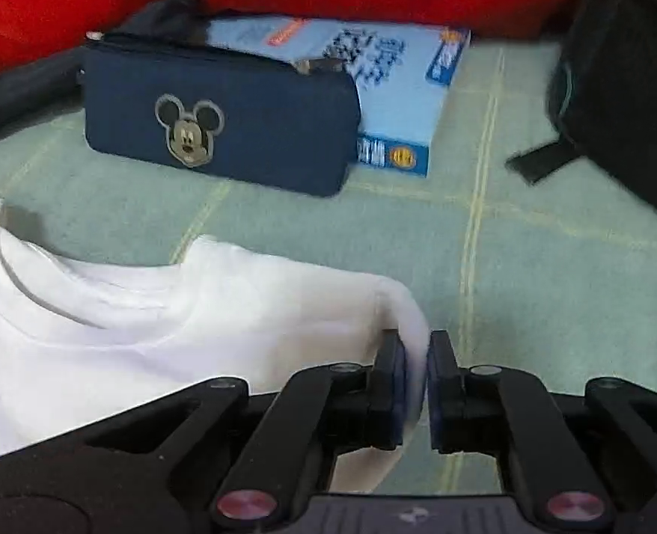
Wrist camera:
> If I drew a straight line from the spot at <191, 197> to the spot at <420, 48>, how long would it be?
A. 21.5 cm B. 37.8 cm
A. 21.5 cm
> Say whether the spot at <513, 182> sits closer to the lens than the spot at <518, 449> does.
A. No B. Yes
A. No
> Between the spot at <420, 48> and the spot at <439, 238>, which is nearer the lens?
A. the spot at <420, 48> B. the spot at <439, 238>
B. the spot at <439, 238>
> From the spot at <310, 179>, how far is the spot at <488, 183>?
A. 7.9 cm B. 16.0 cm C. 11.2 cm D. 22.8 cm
C. 11.2 cm
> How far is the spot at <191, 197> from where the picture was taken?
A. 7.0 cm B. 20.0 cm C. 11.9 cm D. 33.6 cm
D. 33.6 cm
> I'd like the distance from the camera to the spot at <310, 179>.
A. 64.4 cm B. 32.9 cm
B. 32.9 cm
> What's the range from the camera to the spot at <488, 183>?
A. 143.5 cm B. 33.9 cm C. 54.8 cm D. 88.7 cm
B. 33.9 cm
